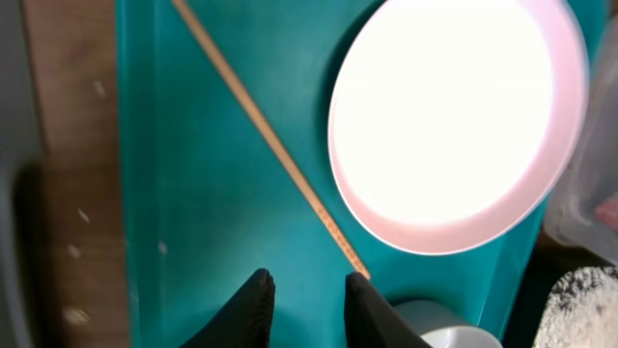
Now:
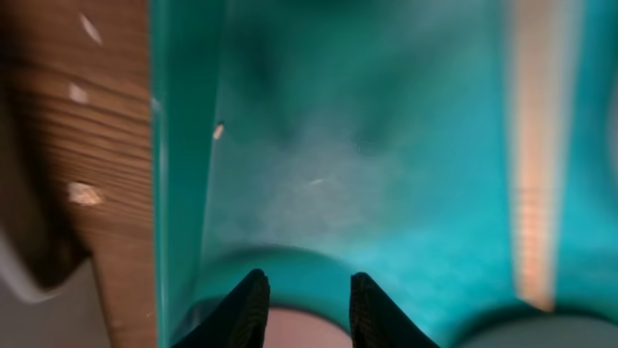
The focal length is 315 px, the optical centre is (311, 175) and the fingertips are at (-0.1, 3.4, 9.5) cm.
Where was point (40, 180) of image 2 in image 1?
[43, 316]
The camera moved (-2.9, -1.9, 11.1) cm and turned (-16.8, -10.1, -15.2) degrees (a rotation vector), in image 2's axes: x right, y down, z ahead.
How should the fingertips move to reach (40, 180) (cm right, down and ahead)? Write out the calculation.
Same point in image 1: (43, 316)
Lens distortion: small
With the camera's turn undone = (43, 316) rotated by (16.8, 10.1, 15.2) degrees = (125, 152)
Parallax in x = 125 − 40 = 85 px
Pixels from centre = 125 − 311 = -186 px
Depth = (focal length × move right − pixels from centre × move ahead) ÷ parallax = (315 × (-2.9) − (-186) × 11.1) ÷ 85 = (-913.5 − (-2064.6)) ÷ 85 = 1151.1 ÷ 85 = 13.5 cm
Right of the camera ≈ -11.8 cm
Down from the camera ≈ 0.2 cm
From the fingertips = (right, down, depth) − fingertips = (-11.8, 0.2, 13.5) − (-0.1, 3.4, 9.5) = (-11.7, -3.2, 4.0) cm
Between the fingers? no
